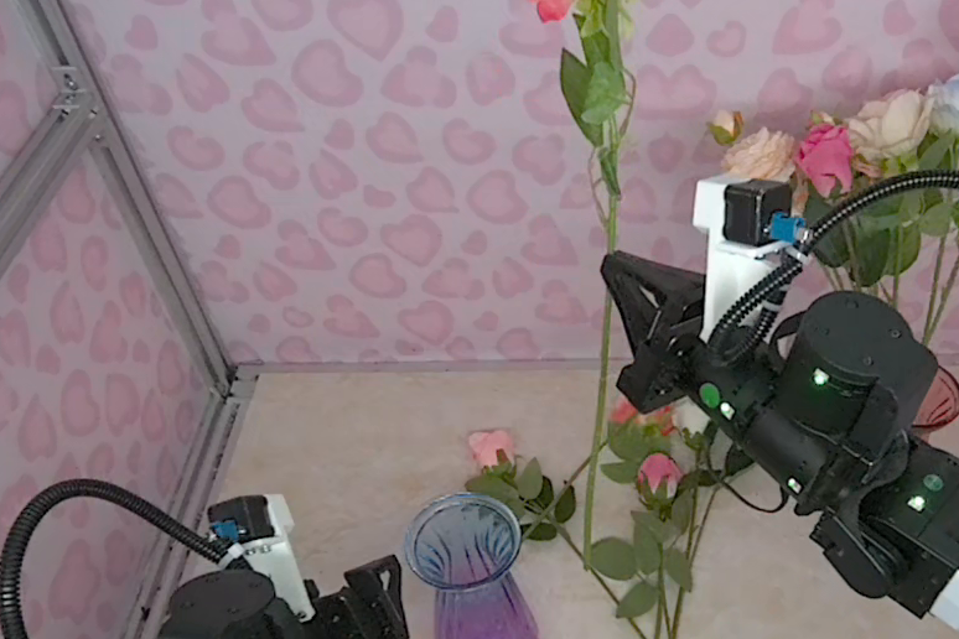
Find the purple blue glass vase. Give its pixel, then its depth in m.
(464, 545), 0.850 m
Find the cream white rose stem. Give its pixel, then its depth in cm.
(887, 128), 79.9 cm
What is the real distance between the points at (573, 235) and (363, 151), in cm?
25.6
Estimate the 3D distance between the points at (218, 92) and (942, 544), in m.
0.875
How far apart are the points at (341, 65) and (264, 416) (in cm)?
46.5
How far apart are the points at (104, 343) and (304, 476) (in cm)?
26.2
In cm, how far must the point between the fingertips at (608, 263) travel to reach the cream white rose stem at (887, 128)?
34.0
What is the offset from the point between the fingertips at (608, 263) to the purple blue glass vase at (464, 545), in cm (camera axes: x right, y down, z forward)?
-13.4, 21.2, 23.8
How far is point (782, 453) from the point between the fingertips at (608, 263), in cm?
18.2
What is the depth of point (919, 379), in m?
0.453
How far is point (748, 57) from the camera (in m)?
0.955
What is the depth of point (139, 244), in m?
1.076
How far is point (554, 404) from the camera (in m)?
1.202
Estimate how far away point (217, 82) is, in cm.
96.9
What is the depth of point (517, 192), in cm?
107.7
